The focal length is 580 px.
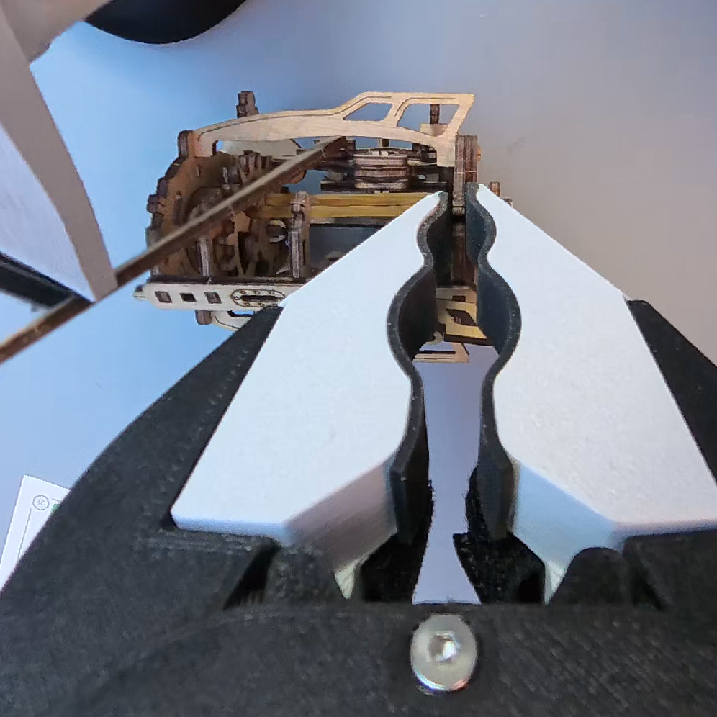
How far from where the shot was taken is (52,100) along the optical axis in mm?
225

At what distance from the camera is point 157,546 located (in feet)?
0.238

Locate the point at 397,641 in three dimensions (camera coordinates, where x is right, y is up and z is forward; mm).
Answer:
(5, -24, 57)

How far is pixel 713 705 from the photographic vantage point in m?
0.049

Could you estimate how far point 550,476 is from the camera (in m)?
0.069

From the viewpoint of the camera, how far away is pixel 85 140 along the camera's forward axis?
8.93 inches

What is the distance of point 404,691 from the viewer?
2.14 inches

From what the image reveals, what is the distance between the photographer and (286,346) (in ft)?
0.302

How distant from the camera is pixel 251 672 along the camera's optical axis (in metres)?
0.058

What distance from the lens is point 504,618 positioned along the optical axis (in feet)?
0.185
